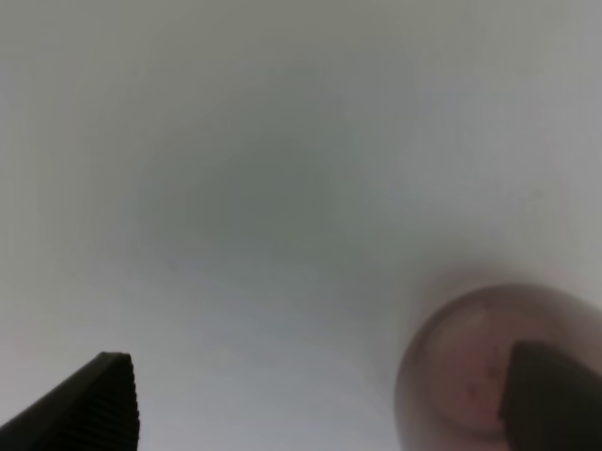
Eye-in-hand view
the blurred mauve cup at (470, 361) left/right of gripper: right
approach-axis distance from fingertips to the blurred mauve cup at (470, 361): 4 cm
